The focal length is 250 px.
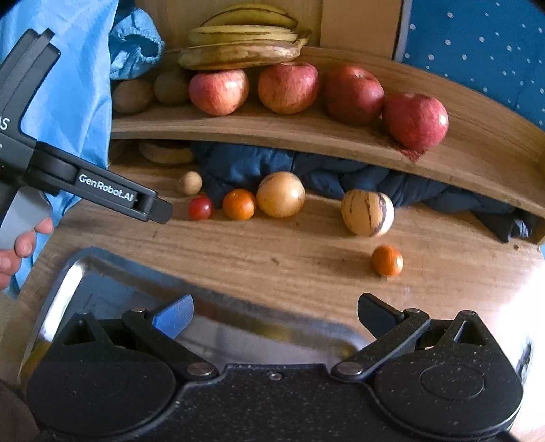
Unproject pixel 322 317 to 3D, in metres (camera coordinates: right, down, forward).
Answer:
(0.039, 0.067, 0.199)

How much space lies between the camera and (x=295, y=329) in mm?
182

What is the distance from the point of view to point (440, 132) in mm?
197

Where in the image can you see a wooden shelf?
(272, 130)

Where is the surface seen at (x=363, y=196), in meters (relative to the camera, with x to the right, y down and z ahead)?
(0.079, -0.035, 0.217)

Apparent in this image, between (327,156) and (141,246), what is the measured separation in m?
0.211

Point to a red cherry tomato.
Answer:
[200,208]

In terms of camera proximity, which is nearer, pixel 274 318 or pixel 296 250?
pixel 274 318

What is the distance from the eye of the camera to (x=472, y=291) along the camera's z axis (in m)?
0.204

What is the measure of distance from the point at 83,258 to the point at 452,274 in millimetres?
384

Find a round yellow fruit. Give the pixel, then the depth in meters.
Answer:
(281,194), 0.237 meters

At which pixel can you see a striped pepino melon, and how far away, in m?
(367, 212), 0.213 m

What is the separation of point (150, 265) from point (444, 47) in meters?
0.408

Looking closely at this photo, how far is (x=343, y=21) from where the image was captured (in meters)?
0.208

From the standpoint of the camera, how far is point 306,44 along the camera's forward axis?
241mm

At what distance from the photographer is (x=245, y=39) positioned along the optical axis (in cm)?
20.3

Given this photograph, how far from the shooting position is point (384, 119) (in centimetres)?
22.7

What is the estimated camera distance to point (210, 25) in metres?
0.215

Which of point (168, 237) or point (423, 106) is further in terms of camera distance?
point (168, 237)

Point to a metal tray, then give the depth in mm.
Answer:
(103, 281), 209 mm

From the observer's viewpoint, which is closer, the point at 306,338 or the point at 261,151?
the point at 306,338

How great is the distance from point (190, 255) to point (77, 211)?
0.195 m

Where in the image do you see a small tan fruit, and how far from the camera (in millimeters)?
(190,183), 262 millimeters
